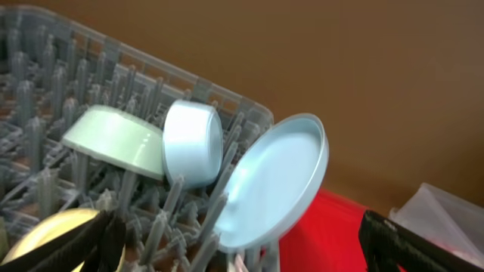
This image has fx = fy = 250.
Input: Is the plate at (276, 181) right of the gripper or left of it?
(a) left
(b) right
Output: (b)
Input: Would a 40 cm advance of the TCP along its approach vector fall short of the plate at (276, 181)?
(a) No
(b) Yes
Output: (a)
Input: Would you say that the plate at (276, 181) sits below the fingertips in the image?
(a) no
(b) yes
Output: (a)
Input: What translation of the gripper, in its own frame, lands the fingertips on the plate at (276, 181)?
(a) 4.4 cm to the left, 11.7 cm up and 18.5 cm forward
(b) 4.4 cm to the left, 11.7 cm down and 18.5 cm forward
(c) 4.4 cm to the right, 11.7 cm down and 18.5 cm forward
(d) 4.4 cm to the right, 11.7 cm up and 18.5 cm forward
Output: (c)
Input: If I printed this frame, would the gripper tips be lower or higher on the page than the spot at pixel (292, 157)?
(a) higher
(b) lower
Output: (b)
